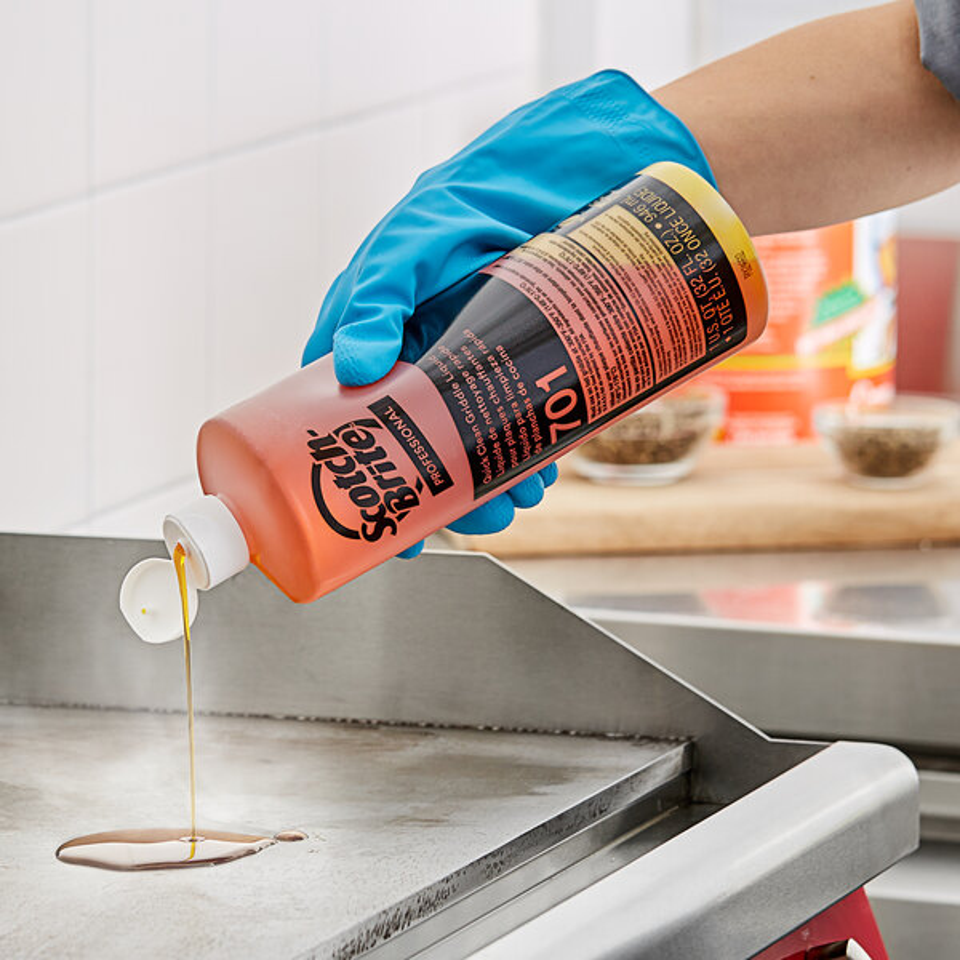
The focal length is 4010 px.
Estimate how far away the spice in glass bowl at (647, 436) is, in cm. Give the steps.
Edges: (577, 475), (722, 392)
Real size ≈ 8.8 cm
Size in the image = √((722 - 577)² + (475 - 392)²) = 167 px
Distance = focal length × real size / size in the image = 4010 × 8.8 / 167 = 211.3 cm
